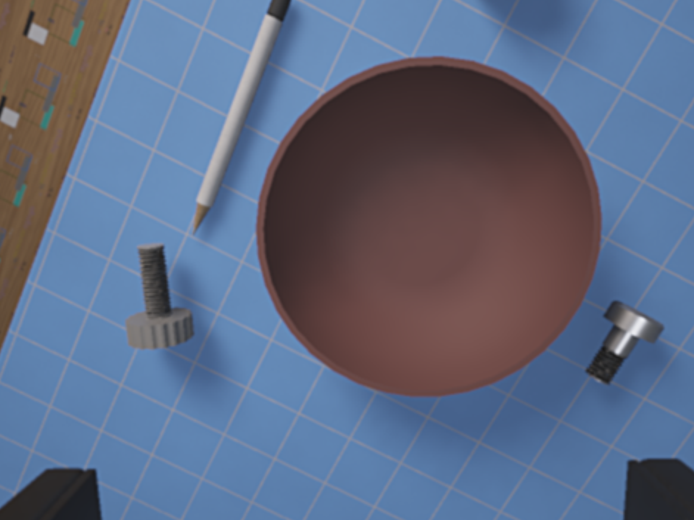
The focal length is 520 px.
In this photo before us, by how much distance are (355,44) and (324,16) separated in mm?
17

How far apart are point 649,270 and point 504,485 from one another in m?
0.12

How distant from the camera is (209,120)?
0.23 m

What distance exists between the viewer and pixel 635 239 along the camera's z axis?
0.23 metres

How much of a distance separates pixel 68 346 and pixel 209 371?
0.234ft

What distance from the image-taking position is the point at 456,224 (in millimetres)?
230

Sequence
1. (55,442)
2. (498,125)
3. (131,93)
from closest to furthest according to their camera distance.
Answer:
(498,125) → (131,93) → (55,442)

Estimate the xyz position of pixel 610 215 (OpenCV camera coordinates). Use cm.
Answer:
(11.7, -2.0, 22.9)

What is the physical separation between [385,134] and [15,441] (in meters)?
0.24

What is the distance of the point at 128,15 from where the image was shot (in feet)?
0.74

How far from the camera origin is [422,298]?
0.24 meters

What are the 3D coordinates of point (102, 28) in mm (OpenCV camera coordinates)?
(-458, -434, 981)

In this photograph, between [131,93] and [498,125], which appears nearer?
[498,125]

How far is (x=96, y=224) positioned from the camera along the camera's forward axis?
24.4cm

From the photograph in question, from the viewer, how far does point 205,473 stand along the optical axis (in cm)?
26.6

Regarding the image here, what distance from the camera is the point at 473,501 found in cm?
26.0

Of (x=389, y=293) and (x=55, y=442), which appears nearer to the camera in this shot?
(x=389, y=293)

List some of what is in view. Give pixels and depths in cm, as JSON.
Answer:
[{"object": "pen", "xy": [242, 103], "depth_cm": 22.2}, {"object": "bolt", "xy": [158, 313], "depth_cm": 23.1}, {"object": "bowl", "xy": [429, 226], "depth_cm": 23.1}]
